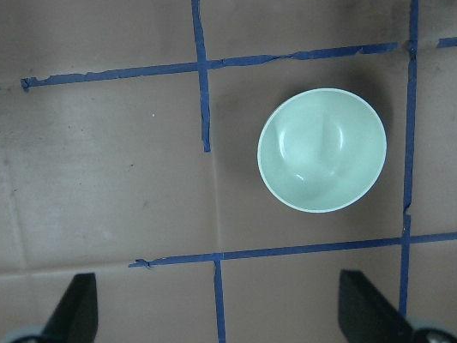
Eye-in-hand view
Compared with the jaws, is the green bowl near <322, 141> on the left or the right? Right.
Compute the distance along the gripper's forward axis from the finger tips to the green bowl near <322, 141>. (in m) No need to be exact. 0.30m.
